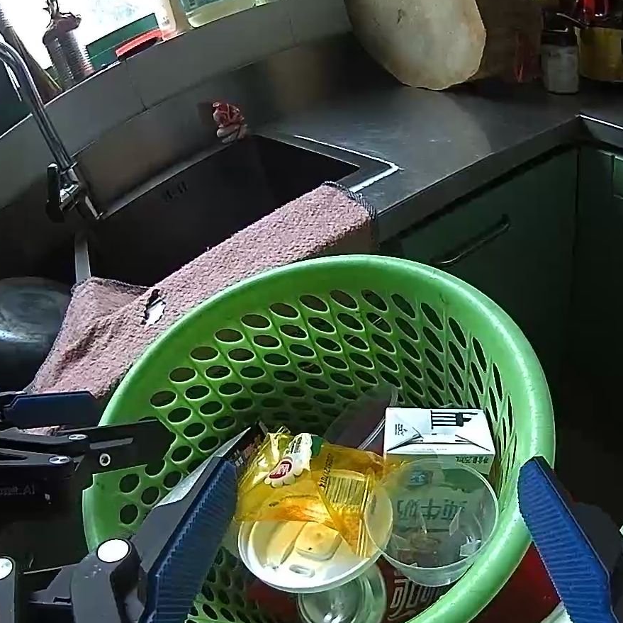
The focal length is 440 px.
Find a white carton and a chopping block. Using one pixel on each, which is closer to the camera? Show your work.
White carton: pixel (435, 429), depth ≈ 25.6 cm
Chopping block: pixel (418, 8), depth ≈ 53.1 cm
Depths: 25.6 < 53.1
Closer to the camera: white carton
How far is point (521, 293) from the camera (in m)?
0.61
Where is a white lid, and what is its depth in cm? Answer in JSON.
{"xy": [297, 551], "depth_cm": 23.8}
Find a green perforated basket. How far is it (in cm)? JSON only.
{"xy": [320, 270], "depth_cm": 30.4}
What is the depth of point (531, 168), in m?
0.50
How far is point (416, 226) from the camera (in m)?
0.44
